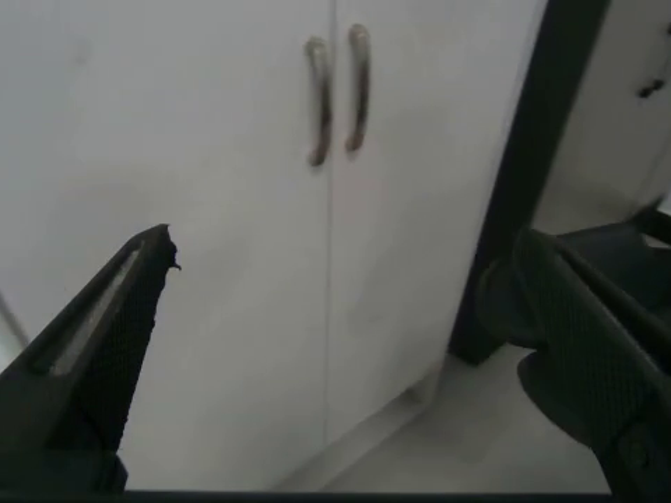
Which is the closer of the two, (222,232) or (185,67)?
(185,67)

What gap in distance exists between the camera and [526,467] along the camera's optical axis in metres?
0.708

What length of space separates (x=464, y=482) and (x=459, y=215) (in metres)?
0.486

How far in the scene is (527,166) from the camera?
519 millimetres

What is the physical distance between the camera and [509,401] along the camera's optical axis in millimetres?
802

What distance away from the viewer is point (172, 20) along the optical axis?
0.162m

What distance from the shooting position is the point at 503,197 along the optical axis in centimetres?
56.0

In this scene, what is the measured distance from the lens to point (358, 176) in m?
0.271

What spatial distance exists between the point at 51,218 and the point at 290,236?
0.123 meters

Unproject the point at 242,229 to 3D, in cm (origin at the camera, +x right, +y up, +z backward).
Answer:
(-4.7, 1.1, -22.7)

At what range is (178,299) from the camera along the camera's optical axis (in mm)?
218

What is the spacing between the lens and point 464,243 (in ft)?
1.393

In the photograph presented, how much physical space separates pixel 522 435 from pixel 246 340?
64.3 centimetres

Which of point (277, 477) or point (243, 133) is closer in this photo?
point (243, 133)

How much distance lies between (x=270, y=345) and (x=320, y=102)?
0.498 feet

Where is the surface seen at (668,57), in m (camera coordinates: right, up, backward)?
(0.500, 0.291, -0.706)

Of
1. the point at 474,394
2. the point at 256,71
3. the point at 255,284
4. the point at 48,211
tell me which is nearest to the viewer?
the point at 48,211

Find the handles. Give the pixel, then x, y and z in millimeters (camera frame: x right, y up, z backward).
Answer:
(323, 101), at (-6, 74, -225)
